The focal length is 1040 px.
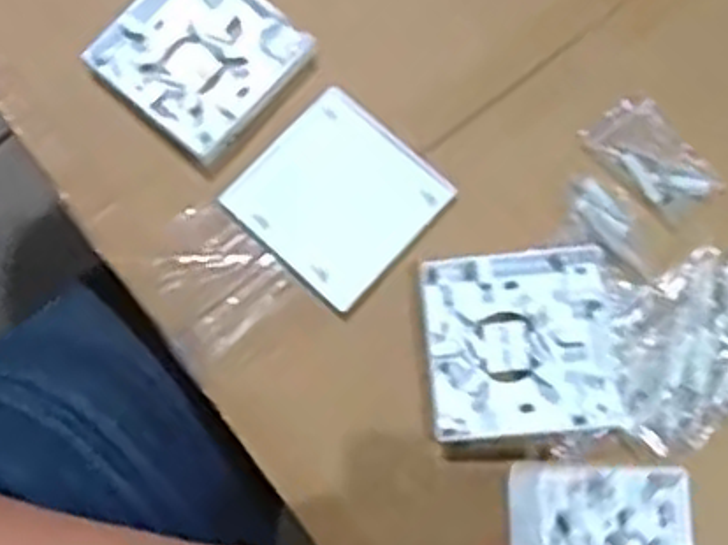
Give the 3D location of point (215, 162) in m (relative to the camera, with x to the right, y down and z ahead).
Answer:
(-0.076, -0.056, 0.528)

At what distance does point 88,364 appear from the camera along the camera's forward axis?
53.0cm

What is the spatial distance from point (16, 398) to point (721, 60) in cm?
40.2

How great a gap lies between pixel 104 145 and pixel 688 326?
30.5 cm

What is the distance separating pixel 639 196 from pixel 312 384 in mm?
191

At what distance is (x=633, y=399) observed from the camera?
1.617 ft

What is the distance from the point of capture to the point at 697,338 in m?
0.494

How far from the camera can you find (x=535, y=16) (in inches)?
22.17

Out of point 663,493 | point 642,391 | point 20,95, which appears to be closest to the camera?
point 663,493

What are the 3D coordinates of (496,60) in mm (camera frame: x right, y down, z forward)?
(72, -114, 555)

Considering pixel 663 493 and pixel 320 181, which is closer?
pixel 663 493

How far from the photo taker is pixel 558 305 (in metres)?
0.505

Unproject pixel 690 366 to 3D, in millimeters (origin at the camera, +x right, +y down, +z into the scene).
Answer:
(152, 43, 493)

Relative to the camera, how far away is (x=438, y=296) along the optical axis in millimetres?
508

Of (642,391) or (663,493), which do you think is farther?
(642,391)

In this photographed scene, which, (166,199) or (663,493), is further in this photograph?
(166,199)

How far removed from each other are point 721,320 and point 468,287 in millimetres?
122

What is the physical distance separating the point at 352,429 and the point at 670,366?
0.497ft

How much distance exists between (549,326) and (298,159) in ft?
0.493

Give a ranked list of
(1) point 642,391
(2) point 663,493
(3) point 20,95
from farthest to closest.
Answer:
(3) point 20,95
(1) point 642,391
(2) point 663,493

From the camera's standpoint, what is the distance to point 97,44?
1.745ft

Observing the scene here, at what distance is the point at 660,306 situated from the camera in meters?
0.506

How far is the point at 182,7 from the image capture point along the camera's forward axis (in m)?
0.550
